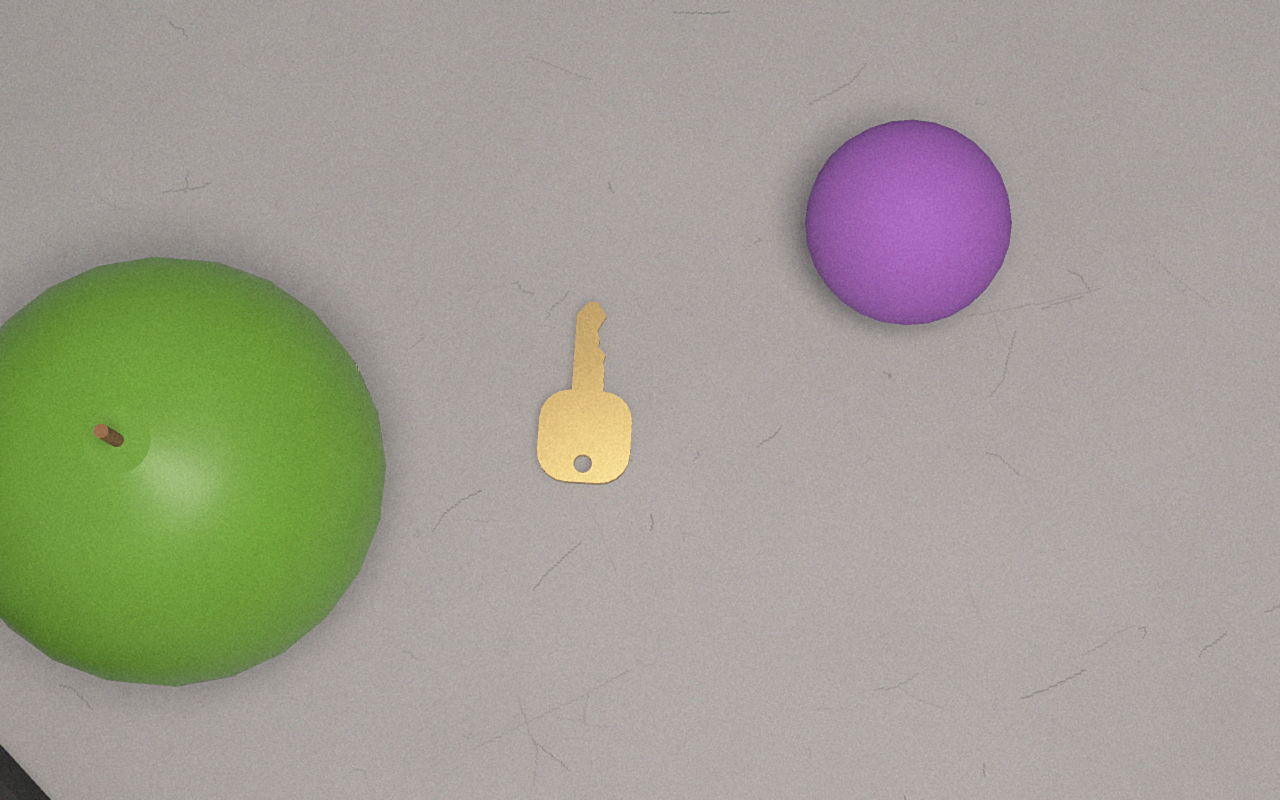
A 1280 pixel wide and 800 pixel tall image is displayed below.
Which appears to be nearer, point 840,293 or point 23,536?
point 23,536

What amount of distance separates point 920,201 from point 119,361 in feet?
0.515

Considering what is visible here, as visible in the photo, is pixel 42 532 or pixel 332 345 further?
pixel 332 345

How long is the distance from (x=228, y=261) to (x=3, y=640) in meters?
0.094

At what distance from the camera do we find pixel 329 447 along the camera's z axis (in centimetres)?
35.4

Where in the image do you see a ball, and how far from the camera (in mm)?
(908, 222), 381 mm

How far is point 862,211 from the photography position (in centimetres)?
38.5

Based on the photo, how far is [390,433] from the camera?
41.7 cm

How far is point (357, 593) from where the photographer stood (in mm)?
411

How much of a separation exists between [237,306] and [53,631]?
0.223 feet

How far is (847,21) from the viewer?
433 mm

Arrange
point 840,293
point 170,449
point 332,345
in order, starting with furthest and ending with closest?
1. point 840,293
2. point 332,345
3. point 170,449

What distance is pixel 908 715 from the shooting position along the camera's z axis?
15.98 inches

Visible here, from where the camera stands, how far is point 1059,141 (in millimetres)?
428

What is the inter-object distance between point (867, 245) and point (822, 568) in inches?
2.85

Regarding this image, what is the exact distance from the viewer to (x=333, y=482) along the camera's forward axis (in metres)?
0.355

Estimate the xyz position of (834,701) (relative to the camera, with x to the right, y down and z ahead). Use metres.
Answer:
(0.041, 0.064, 0.407)

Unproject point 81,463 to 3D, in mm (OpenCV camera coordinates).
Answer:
(-98, 11, 338)
